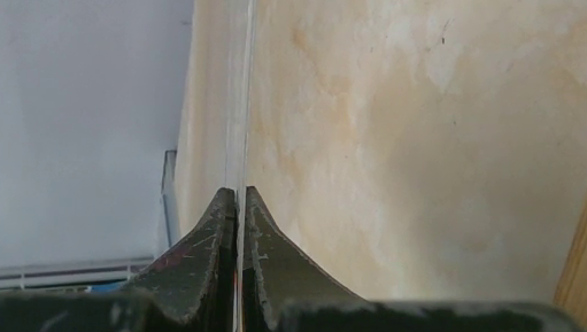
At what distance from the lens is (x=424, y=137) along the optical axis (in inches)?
5.49

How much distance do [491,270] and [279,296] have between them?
0.214ft

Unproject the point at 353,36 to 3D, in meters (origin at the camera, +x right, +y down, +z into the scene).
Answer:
(0.021, -0.046, 0.174)

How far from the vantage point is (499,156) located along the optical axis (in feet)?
0.375

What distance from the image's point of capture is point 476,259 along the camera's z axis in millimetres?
123

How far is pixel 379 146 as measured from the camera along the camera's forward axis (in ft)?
0.532

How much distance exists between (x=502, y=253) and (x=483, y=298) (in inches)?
0.53

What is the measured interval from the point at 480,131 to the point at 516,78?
16mm

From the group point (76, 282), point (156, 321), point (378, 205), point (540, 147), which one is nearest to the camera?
point (156, 321)

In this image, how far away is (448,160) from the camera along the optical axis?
0.130 m

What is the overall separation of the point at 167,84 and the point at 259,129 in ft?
1.153

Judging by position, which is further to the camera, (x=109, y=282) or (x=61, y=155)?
(x=109, y=282)

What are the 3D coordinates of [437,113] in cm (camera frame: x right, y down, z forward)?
(3.8, -1.4, 13.4)

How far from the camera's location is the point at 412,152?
145mm

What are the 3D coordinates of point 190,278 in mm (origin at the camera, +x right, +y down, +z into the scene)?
(-17, 18, 82)

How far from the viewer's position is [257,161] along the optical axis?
288mm

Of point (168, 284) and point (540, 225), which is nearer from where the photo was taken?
point (168, 284)

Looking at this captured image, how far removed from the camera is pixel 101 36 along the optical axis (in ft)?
1.712

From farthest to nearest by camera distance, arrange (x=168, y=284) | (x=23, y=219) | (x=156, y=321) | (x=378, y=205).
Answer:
(x=23, y=219) > (x=378, y=205) > (x=168, y=284) > (x=156, y=321)

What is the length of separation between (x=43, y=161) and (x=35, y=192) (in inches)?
2.61

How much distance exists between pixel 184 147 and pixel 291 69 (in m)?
0.332

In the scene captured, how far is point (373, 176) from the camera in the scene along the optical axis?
0.166 metres

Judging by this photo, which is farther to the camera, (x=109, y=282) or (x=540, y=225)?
(x=109, y=282)
